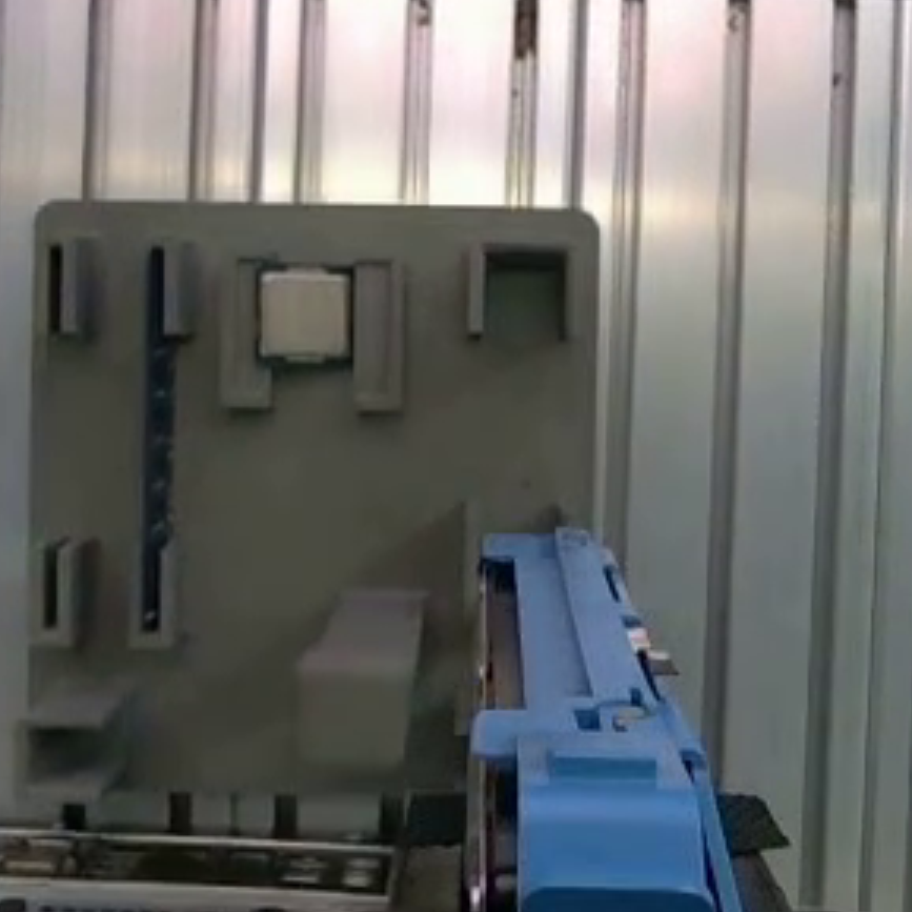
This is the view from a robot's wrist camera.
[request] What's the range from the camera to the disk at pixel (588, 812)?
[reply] It's roughly 4.8 inches from the lens.
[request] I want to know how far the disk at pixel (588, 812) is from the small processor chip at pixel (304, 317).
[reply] ~13.5 inches
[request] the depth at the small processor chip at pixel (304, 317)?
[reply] Estimated at 17.7 inches.
